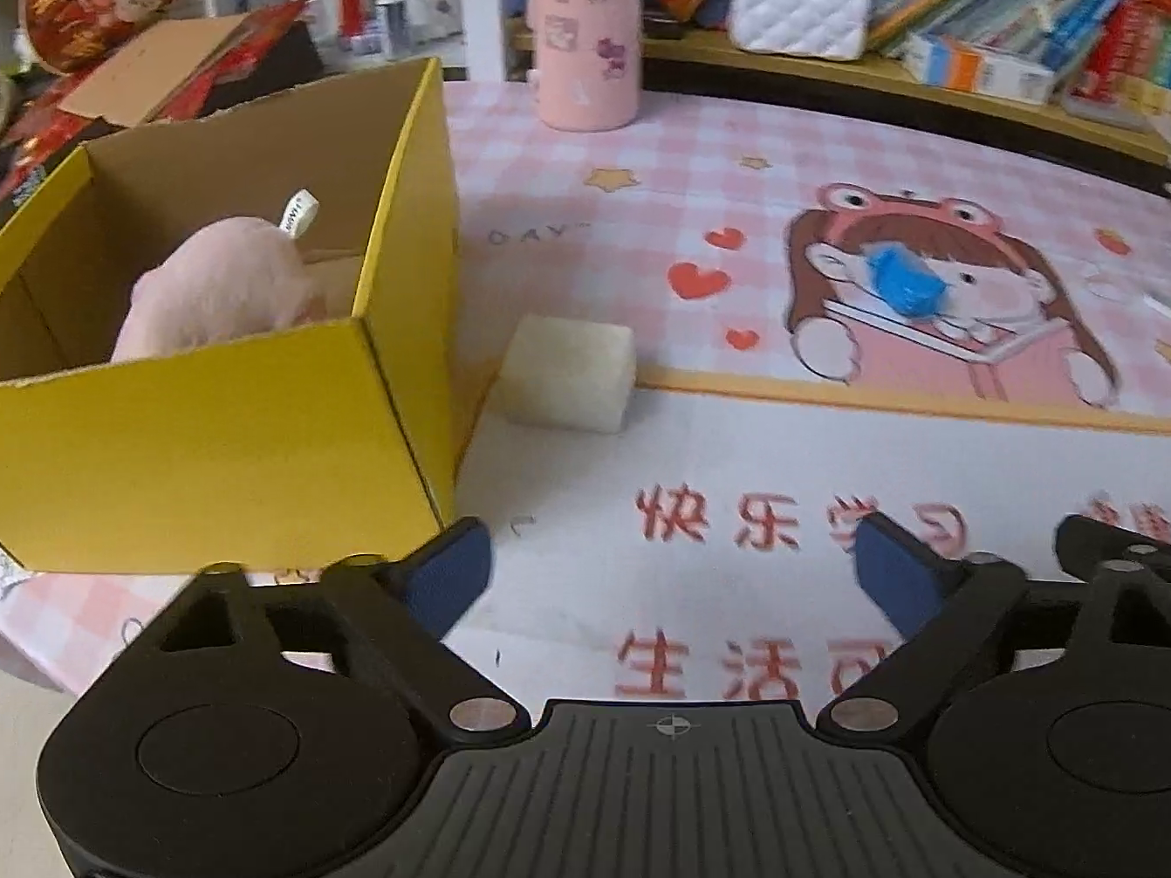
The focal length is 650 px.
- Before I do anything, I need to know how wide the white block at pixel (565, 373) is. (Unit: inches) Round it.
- 2 in.
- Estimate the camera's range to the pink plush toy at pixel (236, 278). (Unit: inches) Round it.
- 8 in.
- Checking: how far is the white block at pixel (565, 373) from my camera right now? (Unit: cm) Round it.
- 26 cm.
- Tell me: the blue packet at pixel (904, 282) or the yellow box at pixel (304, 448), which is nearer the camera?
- The yellow box.
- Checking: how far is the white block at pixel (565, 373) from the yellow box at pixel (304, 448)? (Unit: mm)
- 116 mm.
